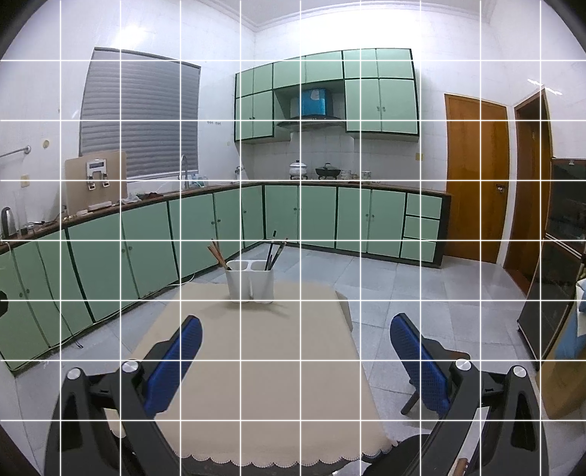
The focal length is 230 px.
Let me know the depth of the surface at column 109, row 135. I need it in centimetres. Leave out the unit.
146

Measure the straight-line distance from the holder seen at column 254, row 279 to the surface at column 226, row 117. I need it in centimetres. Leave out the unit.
281

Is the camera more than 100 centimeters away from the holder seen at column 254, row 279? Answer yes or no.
No

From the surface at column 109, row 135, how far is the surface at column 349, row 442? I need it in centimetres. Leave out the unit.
245

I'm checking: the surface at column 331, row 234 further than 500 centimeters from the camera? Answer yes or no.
No

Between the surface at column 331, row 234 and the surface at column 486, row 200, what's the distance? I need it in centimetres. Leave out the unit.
202

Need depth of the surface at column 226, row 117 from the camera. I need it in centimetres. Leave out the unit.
275

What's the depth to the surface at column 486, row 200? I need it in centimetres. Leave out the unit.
208

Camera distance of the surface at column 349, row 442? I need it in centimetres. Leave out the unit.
27

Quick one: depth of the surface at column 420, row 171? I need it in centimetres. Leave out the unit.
242

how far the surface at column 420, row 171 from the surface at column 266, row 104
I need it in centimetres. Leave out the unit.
206

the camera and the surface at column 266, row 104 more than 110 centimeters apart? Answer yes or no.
Yes

